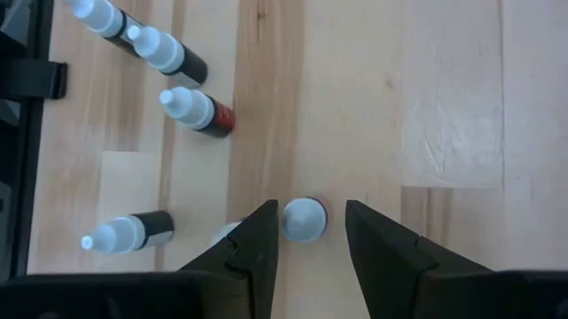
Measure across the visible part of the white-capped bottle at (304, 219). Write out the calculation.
Real size ~ 1.8 cm
Edge pixels: (304, 197), (304, 242)
Size in the image = 242 - 197 = 45 px
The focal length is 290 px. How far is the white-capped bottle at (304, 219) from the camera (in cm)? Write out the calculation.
Depth = focal length * real size / size in the image = 290 * 1.8 / 45 = 11.6 cm
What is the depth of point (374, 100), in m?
0.144
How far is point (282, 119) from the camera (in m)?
0.155
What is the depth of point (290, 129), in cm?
15.4
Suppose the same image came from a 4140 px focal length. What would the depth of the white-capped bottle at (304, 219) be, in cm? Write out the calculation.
Depth = focal length * real size / size in the image = 4140 * 1.8 / 45 = 165.6 cm
